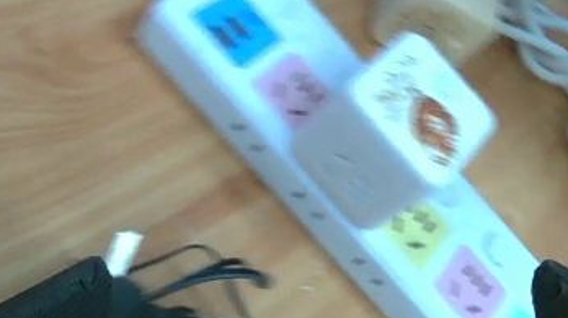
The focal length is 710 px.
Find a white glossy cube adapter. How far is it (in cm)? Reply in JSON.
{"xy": [387, 142], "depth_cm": 27.4}
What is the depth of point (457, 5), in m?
0.38
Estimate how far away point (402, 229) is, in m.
0.33
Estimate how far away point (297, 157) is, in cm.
31.6
